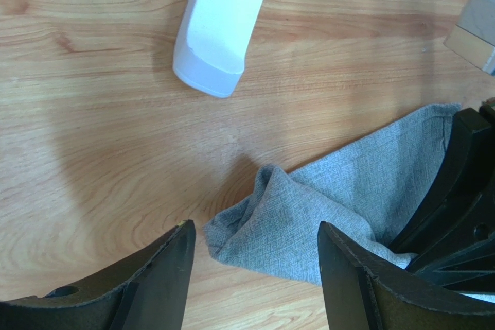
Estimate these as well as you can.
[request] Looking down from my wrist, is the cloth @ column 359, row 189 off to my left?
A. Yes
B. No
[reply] B
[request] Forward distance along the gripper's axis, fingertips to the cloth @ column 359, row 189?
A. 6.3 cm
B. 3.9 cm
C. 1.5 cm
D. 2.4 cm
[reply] A
